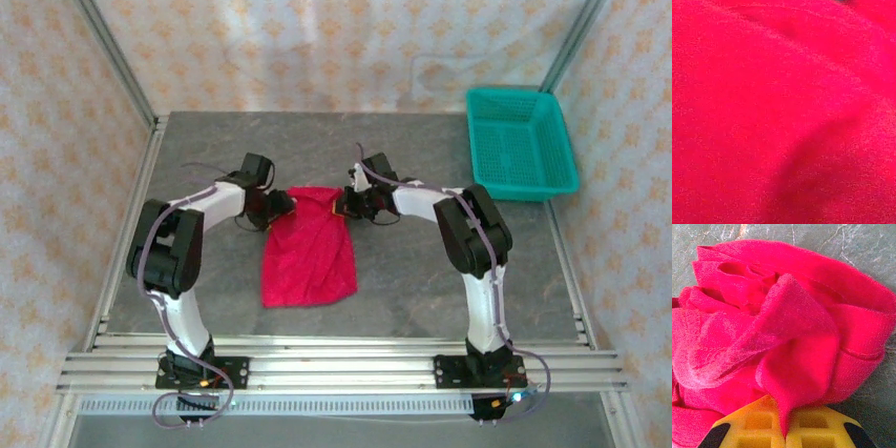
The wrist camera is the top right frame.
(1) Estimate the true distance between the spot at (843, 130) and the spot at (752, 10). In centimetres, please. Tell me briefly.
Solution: 3.5 cm
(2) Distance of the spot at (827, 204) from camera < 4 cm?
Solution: no
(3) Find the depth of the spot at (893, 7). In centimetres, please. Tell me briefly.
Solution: Roughly 10.0 cm.
